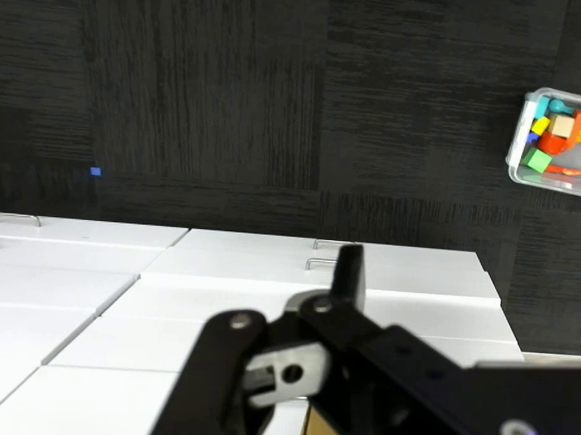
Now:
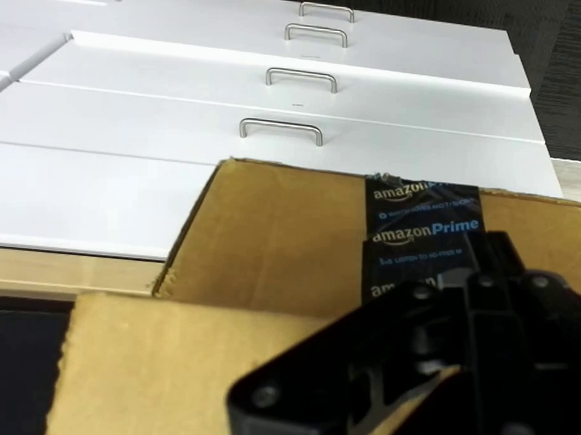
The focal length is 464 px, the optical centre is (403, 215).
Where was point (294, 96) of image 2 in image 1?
hidden
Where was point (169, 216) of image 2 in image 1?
hidden
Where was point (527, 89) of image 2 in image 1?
[497, 299]
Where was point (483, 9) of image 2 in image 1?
[455, 235]
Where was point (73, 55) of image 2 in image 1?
[143, 292]
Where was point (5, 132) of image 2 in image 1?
[96, 359]
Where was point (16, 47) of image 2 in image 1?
[98, 288]
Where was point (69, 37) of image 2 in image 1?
[138, 277]
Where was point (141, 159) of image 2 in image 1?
hidden
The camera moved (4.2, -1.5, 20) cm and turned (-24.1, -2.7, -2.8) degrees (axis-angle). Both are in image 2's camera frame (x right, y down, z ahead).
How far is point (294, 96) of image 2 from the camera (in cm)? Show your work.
In image 1: hidden, so can't triangulate
Depth by eye ≈ 72.3 cm
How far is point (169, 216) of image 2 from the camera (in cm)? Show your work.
In image 1: hidden, so can't triangulate
Depth by eye ≈ 50.4 cm
